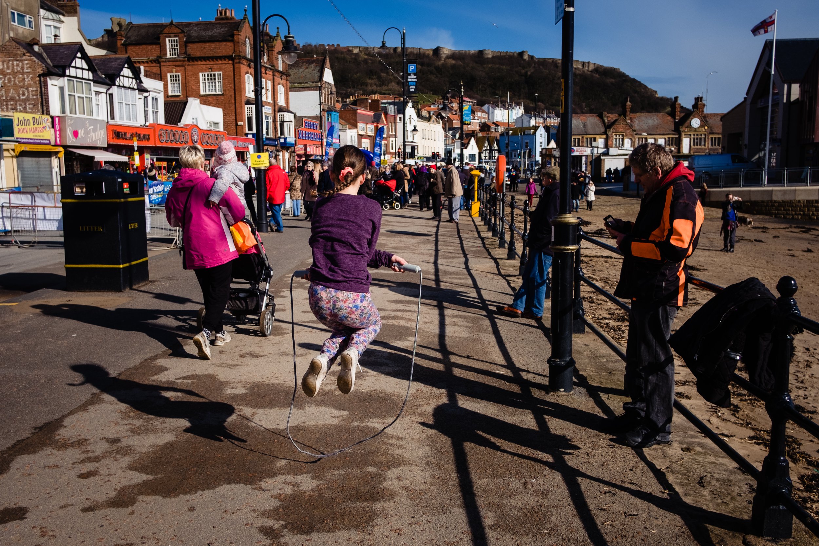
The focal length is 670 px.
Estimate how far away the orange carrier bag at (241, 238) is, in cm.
638.3
